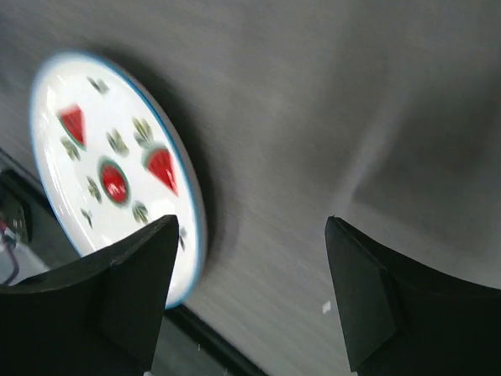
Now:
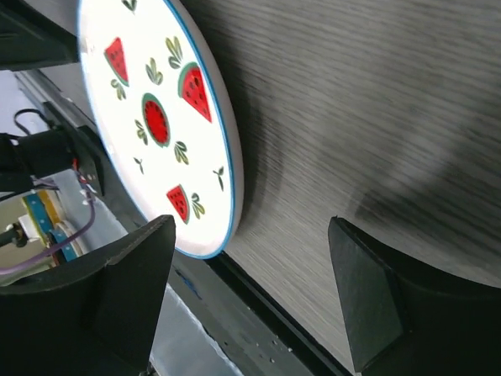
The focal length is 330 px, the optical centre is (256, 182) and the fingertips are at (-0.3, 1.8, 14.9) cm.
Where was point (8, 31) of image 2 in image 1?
out of view
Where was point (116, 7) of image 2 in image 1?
[81, 82]
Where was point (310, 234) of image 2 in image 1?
[263, 287]
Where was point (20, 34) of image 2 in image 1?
out of view
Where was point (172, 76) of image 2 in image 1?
[137, 149]
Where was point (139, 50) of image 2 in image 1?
[101, 121]
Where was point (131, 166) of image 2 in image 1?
[77, 218]
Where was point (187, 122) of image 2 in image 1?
[151, 190]
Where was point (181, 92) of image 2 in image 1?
[147, 164]
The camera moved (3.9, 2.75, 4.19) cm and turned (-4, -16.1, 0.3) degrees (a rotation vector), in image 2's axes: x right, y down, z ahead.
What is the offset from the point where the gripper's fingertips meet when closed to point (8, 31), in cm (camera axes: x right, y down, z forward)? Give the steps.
In image 1: out of view, so can't triangulate
Estimated depth ≈ 24.1 cm
Right of the camera ≈ -18.3 cm
Down from the camera ≈ -11.1 cm
Offset = (right, down, depth) − fingertips = (-18.3, -11.1, 24.1) − (-0.3, 1.8, 14.9) = (-18.0, -12.9, 9.2) cm
Between the fingers? no
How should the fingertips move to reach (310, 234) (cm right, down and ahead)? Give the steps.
In image 1: (263, 287)
Lens distortion: small
Without the rotation = (263, 287) rotated by (4, 16.1, -0.3) degrees = (358, 266)
Parallax in x = 358 − 310 = 48 px
Pixels from centre = 358 − 256 = 102 px
Depth = (focal length × move right − pixels from centre × move ahead) / parallax = (330 × 3.9 − 102 × 4.19) / 48 = (1287 − 427.38) / 48 = 859.62 / 48 = 17.9 cm
Right of the camera = (x − centre x) × depth / focal length = (310 − 256) × 17.9 / 330 = 2.9 cm
Down from the camera = (y − centre y) × depth / focal length = (234 − 182) × 17.9 / 330 = 2.8 cm
Offset = (right, down, depth) − fingertips = (2.9, 2.8, 17.9) − (-0.3, 1.8, 14.9) = (3.2, 1.0, 3.0) cm
Between the fingers? no
